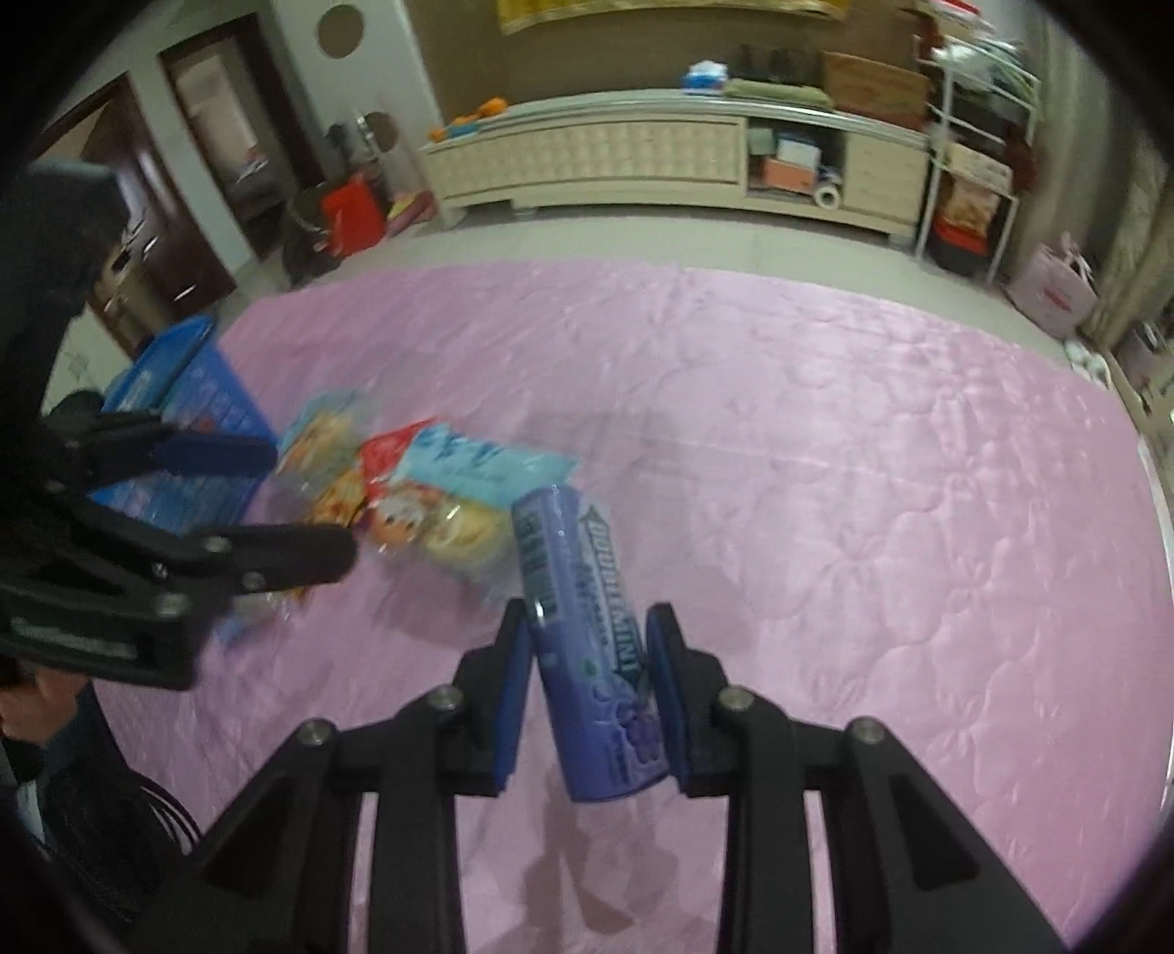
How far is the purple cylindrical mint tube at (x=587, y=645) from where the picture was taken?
~9.5 centimeters
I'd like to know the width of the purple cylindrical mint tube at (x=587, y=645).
~2.5 centimeters
